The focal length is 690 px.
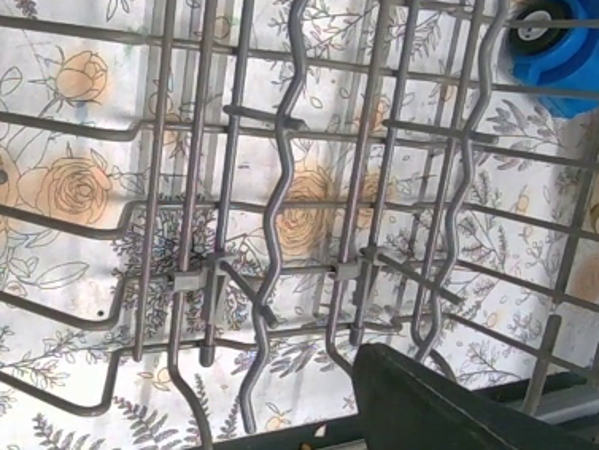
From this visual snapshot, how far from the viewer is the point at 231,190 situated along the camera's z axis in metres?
0.263

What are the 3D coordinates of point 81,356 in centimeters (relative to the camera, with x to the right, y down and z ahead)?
(-8.4, 5.1, 25.1)

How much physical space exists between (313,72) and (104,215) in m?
0.107

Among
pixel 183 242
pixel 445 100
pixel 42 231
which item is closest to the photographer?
pixel 42 231

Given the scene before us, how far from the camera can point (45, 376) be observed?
0.796ft

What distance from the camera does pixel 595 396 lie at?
54.0 cm

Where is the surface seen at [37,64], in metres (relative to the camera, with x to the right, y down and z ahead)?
(-0.085, -0.053, 0.214)

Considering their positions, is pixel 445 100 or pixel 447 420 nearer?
pixel 447 420

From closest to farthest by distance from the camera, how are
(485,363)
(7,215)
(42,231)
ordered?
(7,215) < (42,231) < (485,363)

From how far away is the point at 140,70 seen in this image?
239 millimetres

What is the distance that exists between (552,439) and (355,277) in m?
0.226

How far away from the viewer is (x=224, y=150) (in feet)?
0.887

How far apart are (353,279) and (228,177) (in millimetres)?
103

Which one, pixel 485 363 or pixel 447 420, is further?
pixel 485 363

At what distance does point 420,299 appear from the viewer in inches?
14.05

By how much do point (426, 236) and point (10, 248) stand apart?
0.214 m

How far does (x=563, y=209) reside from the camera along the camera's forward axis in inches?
17.28

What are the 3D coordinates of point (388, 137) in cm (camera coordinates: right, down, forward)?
(3.6, -3.7, 31.0)

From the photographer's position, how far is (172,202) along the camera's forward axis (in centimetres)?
25.6

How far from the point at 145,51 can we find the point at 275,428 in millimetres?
189

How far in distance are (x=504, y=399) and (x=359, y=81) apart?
0.253 m

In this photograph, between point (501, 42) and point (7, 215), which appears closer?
point (7, 215)

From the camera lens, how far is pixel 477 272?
364mm
